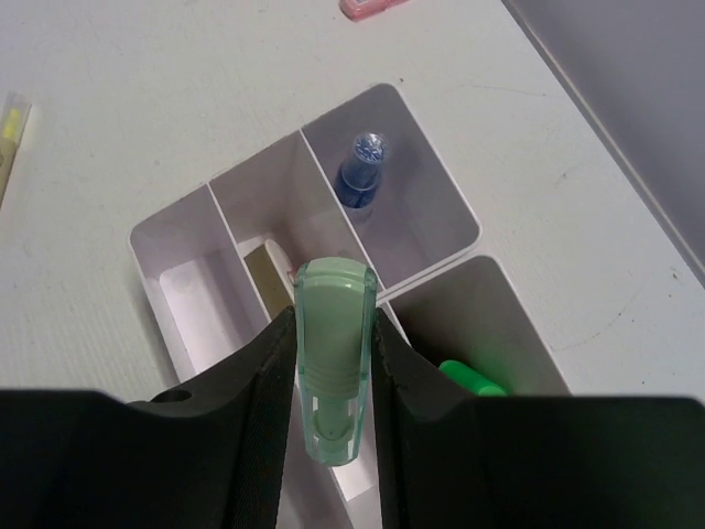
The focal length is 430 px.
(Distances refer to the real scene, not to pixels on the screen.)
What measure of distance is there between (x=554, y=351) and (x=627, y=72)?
0.286 meters

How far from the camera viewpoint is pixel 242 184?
239 millimetres

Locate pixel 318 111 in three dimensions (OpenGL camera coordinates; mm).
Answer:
(-29, 134, -363)

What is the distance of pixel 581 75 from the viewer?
1.476 ft

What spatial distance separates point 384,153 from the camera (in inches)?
7.71

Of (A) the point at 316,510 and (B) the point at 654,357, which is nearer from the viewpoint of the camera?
(A) the point at 316,510

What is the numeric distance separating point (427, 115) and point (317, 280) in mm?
304

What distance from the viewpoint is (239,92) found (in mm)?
353

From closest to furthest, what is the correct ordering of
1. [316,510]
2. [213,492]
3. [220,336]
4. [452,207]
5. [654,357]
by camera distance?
[213,492]
[452,207]
[316,510]
[220,336]
[654,357]

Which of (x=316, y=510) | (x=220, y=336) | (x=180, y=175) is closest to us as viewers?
(x=316, y=510)

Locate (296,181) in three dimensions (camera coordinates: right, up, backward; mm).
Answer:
(-32, 52, -249)

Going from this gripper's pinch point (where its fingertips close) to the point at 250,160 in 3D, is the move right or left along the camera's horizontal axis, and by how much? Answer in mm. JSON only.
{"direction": "left", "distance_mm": 46}

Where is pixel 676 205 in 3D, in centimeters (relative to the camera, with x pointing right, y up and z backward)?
(31.7, 6.4, -41.7)

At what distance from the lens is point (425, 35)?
1.381 ft

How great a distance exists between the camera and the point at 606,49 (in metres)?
0.419

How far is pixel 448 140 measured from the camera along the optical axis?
0.383m

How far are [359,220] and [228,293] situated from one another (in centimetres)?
11.2

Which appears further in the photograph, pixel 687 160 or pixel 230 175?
pixel 687 160

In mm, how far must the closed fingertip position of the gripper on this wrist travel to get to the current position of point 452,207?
90

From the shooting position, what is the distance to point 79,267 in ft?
0.919

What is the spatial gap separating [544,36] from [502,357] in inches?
16.44

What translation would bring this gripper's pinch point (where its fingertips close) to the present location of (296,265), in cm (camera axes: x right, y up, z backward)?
(-3.2, 2.1, -15.0)

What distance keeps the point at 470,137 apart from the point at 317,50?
6.24 inches

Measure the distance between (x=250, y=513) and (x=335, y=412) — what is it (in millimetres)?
83

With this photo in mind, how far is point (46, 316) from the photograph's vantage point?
26.6 centimetres

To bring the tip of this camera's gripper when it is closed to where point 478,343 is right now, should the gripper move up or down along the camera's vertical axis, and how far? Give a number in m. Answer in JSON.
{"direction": "down", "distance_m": 0.021}
